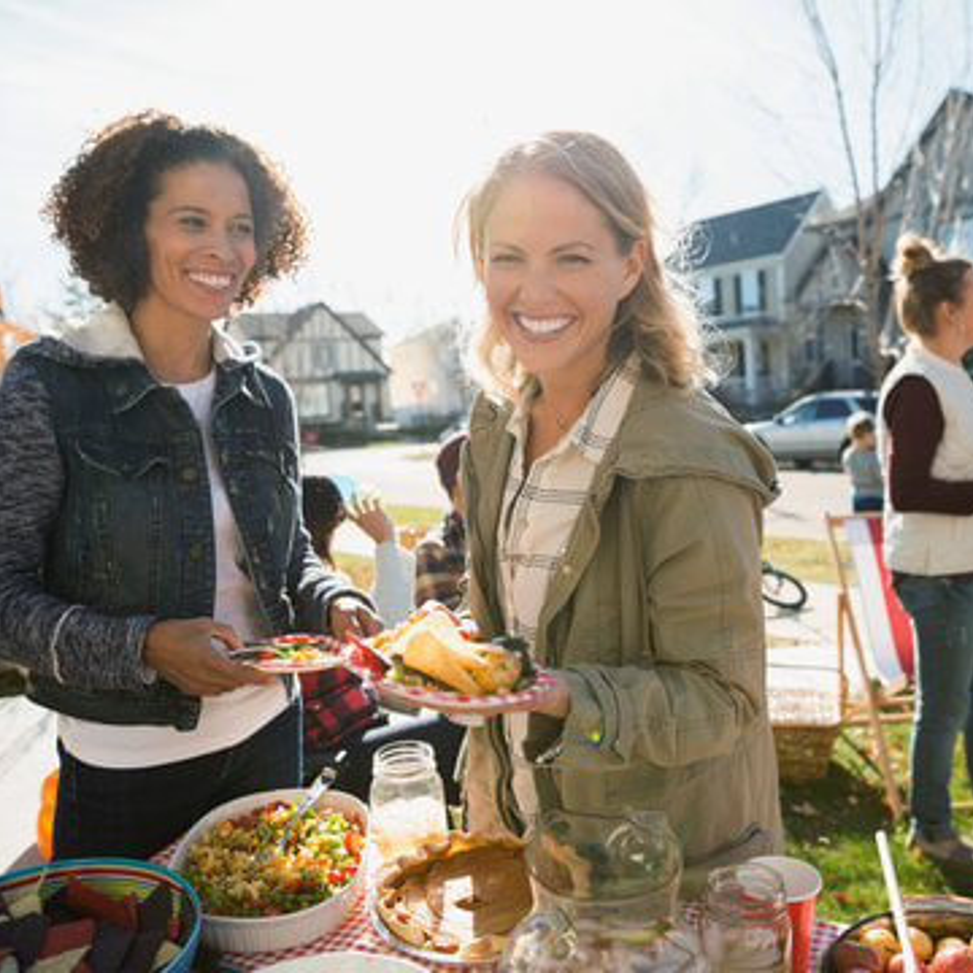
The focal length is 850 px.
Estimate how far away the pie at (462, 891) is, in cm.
168.0
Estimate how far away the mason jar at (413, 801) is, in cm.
207.4
